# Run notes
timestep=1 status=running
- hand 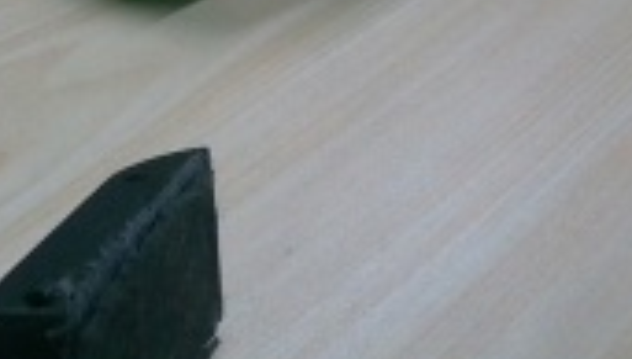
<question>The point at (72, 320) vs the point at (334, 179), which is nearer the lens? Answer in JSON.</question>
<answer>{"estimate": "point at (72, 320)"}</answer>
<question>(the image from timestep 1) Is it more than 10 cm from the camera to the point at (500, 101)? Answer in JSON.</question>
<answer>{"estimate": true}</answer>
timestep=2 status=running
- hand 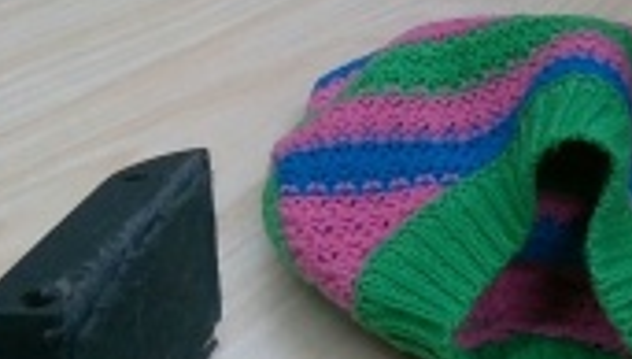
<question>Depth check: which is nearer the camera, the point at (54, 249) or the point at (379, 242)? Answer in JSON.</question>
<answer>{"estimate": "point at (54, 249)"}</answer>
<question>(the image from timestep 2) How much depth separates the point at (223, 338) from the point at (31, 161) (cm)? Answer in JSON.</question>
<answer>{"estimate_cm": 4.5}</answer>
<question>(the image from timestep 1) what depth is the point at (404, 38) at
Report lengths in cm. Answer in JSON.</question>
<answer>{"estimate_cm": 22.0}</answer>
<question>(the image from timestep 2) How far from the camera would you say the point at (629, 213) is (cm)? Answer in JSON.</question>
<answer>{"estimate_cm": 16.2}</answer>
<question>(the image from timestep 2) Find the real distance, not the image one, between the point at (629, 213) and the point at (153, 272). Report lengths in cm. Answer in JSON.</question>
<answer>{"estimate_cm": 11.3}</answer>
